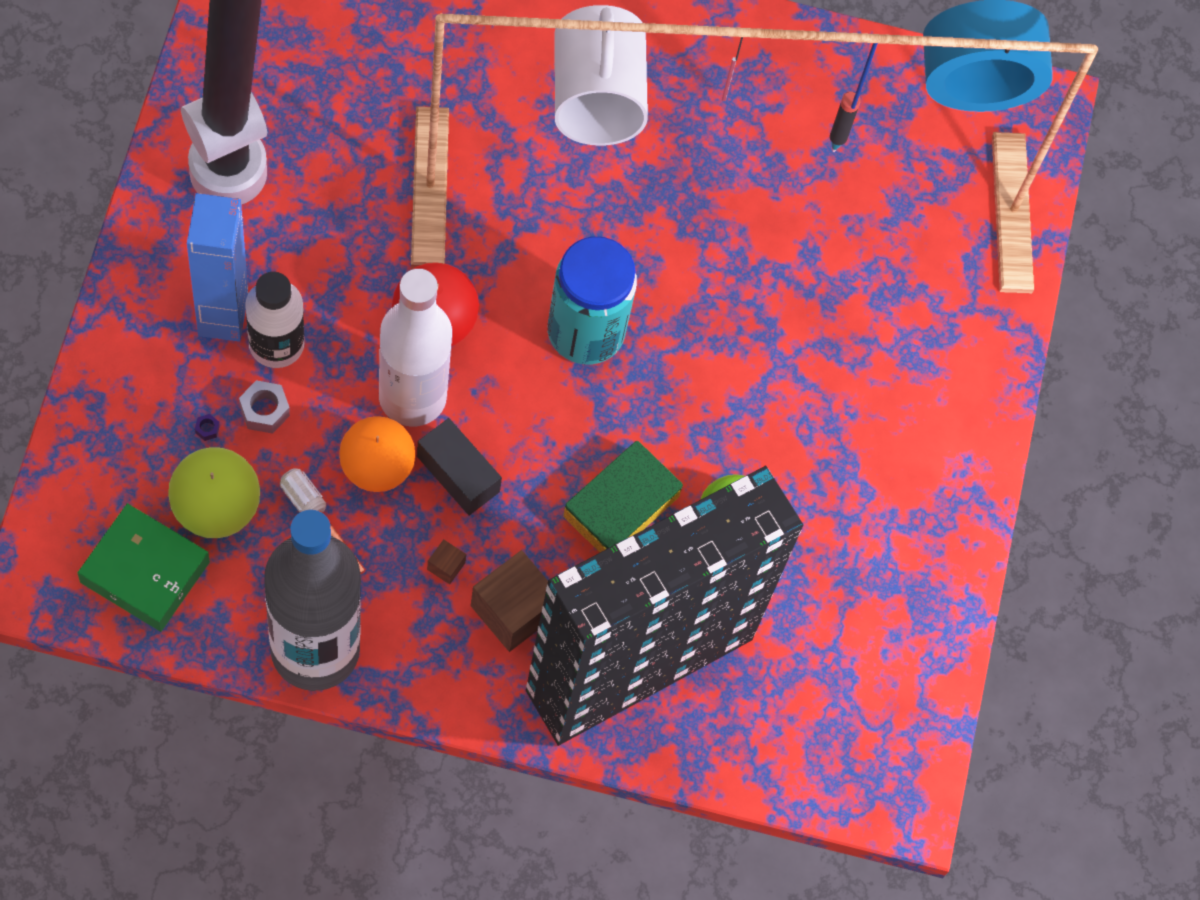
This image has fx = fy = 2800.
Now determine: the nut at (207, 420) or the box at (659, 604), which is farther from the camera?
The nut

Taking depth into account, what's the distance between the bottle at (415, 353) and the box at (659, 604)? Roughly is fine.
1 ft

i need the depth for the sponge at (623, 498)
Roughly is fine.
8 ft

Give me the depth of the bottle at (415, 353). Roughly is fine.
8 ft

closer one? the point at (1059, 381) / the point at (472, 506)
The point at (472, 506)

